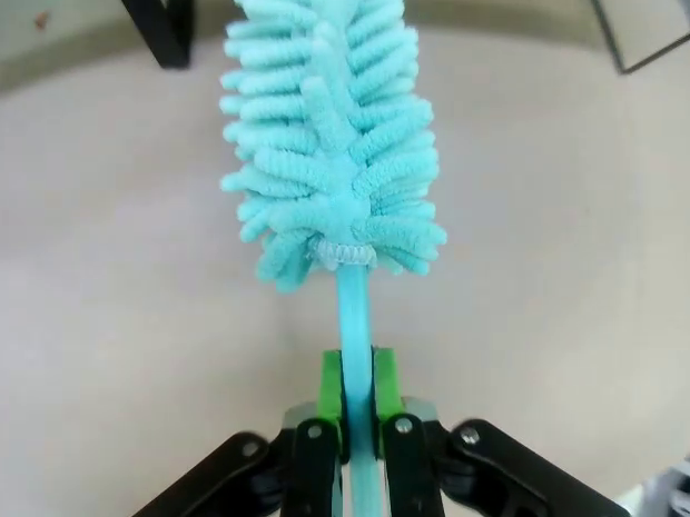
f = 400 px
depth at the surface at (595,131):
12 inches
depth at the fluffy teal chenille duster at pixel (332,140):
5 inches
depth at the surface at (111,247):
10 inches
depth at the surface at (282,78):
5 inches
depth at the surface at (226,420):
10 inches
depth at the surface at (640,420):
12 inches
